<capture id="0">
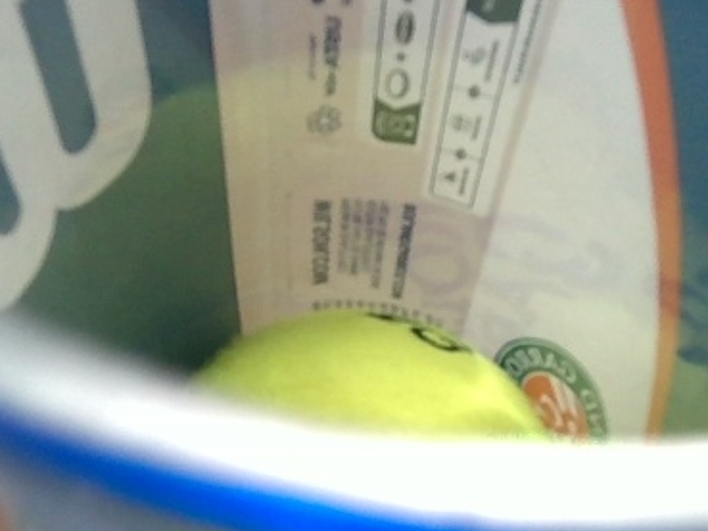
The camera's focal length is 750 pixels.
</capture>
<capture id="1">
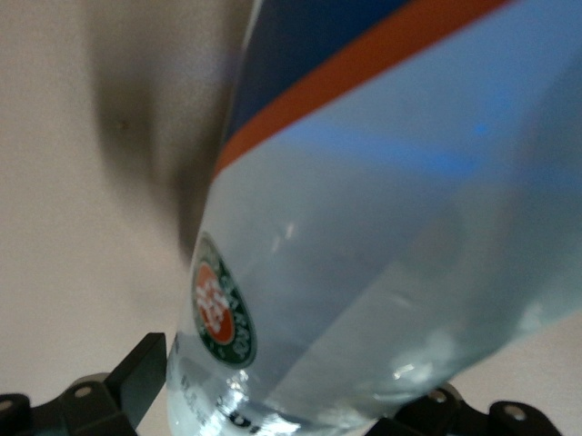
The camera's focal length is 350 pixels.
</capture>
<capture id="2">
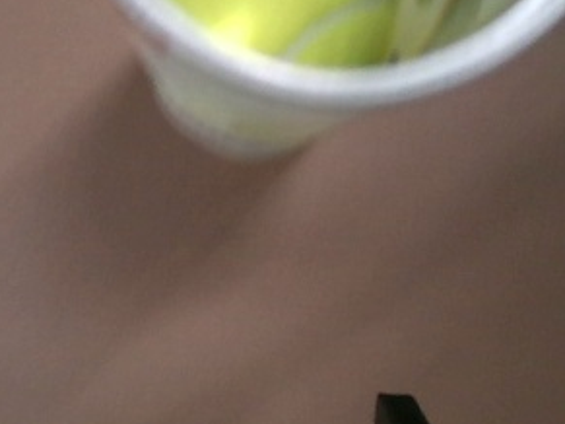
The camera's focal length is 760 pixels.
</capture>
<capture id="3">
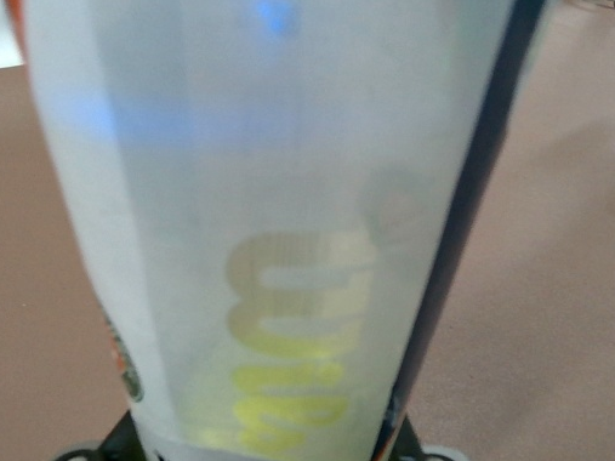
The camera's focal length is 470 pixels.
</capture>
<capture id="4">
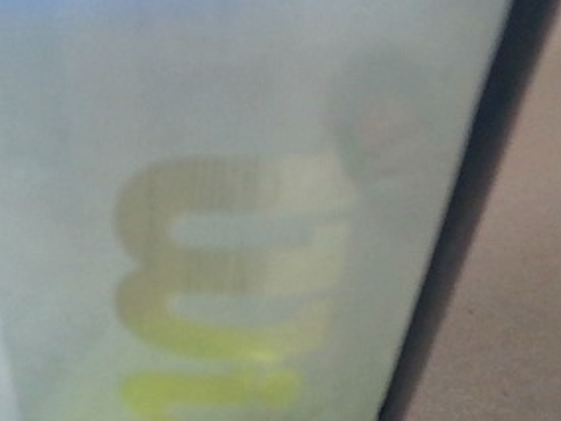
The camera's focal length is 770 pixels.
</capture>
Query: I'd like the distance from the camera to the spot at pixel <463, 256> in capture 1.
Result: 10.3 cm
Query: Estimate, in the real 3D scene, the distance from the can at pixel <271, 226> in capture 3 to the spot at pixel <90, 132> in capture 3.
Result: 2.7 cm
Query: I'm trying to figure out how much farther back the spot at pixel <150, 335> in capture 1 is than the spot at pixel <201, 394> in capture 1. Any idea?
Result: 2.8 cm
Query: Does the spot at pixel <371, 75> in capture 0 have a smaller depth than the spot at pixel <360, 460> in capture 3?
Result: no
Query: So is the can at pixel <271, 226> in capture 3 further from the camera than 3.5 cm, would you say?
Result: yes
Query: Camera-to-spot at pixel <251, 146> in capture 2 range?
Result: 26.7 cm
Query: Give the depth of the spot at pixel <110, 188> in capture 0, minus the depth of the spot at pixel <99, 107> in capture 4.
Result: 9.2 cm
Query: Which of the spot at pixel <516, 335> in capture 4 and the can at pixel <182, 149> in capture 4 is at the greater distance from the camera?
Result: the spot at pixel <516, 335> in capture 4
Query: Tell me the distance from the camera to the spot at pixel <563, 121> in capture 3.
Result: 49.3 cm
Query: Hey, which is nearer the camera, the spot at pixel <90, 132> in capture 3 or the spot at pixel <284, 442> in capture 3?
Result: the spot at pixel <90, 132> in capture 3
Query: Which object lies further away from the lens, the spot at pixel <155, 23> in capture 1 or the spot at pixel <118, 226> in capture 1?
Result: the spot at pixel <118, 226> in capture 1
